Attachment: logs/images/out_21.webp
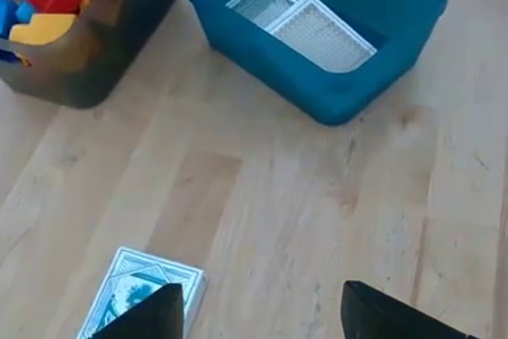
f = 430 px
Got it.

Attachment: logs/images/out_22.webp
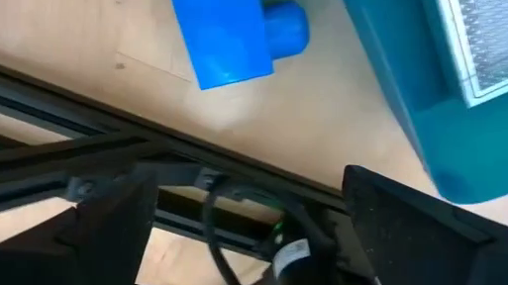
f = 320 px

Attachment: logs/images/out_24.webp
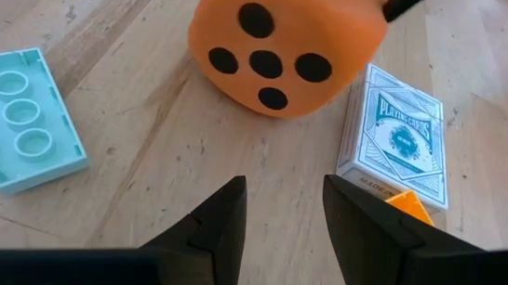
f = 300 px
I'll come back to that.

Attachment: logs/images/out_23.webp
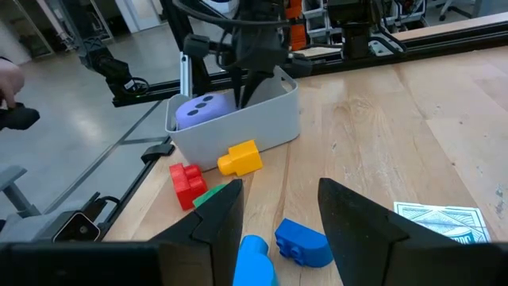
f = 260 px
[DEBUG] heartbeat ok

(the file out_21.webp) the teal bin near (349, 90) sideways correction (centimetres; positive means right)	8.0
